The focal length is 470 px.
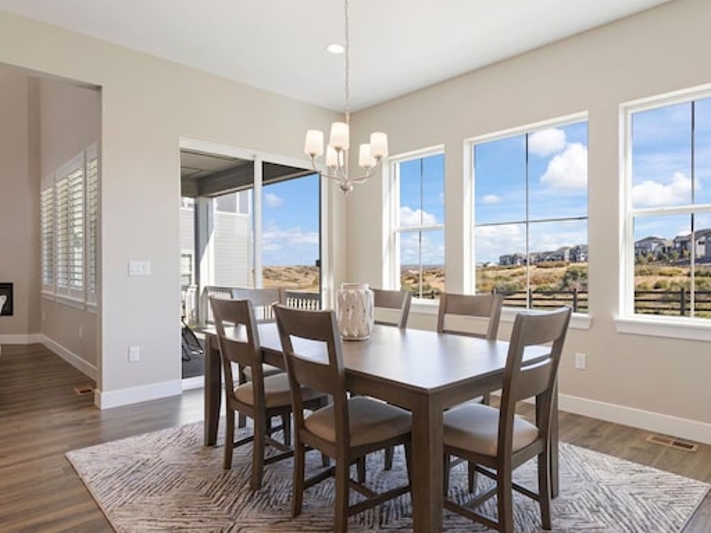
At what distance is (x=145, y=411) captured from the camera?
3.82 meters

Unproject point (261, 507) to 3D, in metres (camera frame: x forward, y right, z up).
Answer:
(2.25, -0.44, -1.15)

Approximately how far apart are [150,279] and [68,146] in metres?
2.61

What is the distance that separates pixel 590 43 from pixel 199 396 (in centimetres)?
433

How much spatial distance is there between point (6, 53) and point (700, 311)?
5.18 m

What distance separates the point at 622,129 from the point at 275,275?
141 inches

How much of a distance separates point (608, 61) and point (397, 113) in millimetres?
2169

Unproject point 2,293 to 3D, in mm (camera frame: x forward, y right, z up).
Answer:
(7077, -5024, -392)

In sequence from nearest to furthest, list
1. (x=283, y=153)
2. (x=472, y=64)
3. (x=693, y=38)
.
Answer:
(x=693, y=38) < (x=472, y=64) < (x=283, y=153)

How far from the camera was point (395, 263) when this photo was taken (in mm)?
5166

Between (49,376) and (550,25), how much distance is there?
568cm

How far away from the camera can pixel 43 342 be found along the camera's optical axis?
706 centimetres

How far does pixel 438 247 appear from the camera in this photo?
4698 millimetres

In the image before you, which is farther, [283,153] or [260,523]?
[283,153]

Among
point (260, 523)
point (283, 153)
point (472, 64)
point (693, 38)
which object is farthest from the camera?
point (283, 153)

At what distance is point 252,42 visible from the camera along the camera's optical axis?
389 cm

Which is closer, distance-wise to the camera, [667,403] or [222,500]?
[222,500]

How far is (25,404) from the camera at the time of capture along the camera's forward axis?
4047 mm

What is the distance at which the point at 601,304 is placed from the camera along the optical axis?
340 centimetres

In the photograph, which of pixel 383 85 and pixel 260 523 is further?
pixel 383 85

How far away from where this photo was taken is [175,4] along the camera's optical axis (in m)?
3.37

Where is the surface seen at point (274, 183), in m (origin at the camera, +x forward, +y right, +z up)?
(5.14, -0.86, 0.89)

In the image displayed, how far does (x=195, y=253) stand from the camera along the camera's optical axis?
4.83 m
